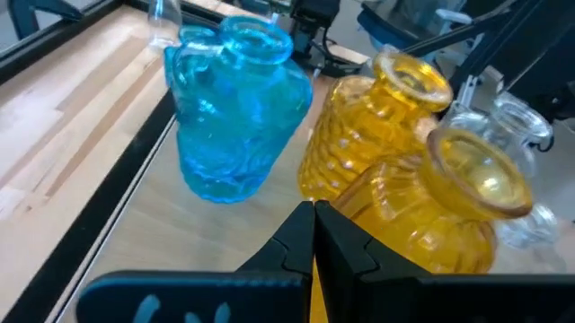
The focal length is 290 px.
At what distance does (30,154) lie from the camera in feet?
1.03

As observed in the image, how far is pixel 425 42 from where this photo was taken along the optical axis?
584 mm

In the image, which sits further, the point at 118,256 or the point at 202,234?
the point at 202,234

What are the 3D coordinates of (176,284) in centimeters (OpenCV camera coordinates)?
(-1.3, 1.4, 3.4)

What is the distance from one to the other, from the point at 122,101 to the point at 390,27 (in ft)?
6.85

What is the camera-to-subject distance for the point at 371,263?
0.202 ft

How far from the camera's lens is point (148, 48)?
1.681 ft

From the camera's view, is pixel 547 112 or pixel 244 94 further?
pixel 547 112

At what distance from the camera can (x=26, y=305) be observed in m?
0.10

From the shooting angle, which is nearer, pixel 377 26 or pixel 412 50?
pixel 412 50

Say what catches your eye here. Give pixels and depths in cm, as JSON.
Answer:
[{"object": "yellow vases", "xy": [422, 187], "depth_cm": 10.8}, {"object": "blue vase", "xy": [235, 107], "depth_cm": 12.7}]

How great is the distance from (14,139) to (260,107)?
0.35 meters

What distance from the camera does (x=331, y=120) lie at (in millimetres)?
160

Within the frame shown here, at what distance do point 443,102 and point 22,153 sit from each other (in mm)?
406

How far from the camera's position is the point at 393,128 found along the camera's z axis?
0.15 metres

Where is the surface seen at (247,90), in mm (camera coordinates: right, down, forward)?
(-18, -32, 125)

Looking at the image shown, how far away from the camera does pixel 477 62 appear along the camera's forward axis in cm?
59.6
